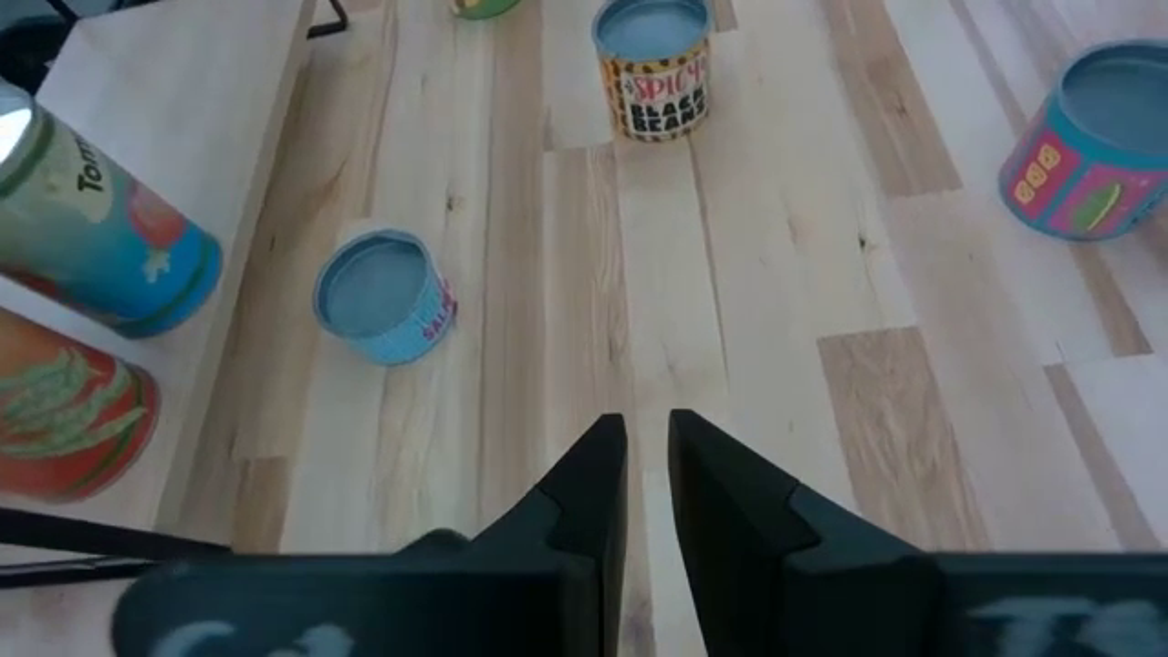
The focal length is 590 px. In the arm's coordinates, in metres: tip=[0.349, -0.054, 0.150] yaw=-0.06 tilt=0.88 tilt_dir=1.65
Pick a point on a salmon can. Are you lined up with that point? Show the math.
Salmon can: pixel (382, 300)
Going straight down, the gripper lands at: (679, 569)
Gap right in the image ≈ -0.142 m
Gap up in the image ≈ 0.131 m
Image right, in the arm's axes = (cos(yaw), sin(yaw)) = (cos(-0.06), sin(-0.06)) = (0.998, -0.060)
Image up, in the arm's axes = (-sin(yaw), cos(yaw)) = (0.060, 0.998)
Move = gap right × image right + gap up × image up = -0.142 × (0.998, -0.060) + 0.131 × (0.060, 0.998) = (-0.134, 0.139) m
New position = tip + move = (0.349, -0.054) + (-0.134, 0.139) = (0.215, 0.085) m
Length of the move = √((-0.134)² + 0.139²) = 0.193 m
Lined up (within 0.02 m)? 0.193 ≥ 0.02, so no
